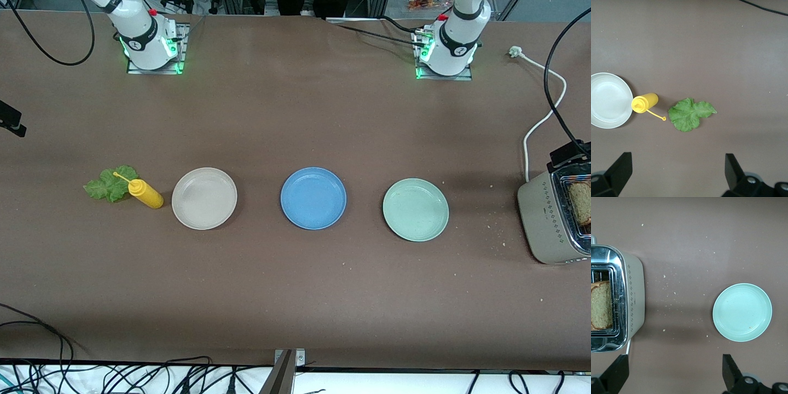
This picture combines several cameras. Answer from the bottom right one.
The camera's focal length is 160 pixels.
**Which has the larger distance to the camera, point (596, 382) or the mint-green plate at (743, 312)?**
As for point (596, 382) and the mint-green plate at (743, 312), the farther away is the mint-green plate at (743, 312).

**the depth at point (771, 267)?**
From where the picture was taken, point (771, 267) is about 53.8 centimetres away.

**Point (785, 247) and point (624, 343): which of them is farther from the lens?**
From the camera's viewpoint, the farther of point (785, 247) and point (624, 343) is point (785, 247).

**how far point (729, 382) from the mint-green plate at (743, 312)**
The estimated distance from the mint-green plate at (743, 312) to point (729, 382) is 45.1 centimetres.

**Depth of point (729, 382) from the viewer?**
Point (729, 382) appears at a camera distance of 12.3 centimetres.

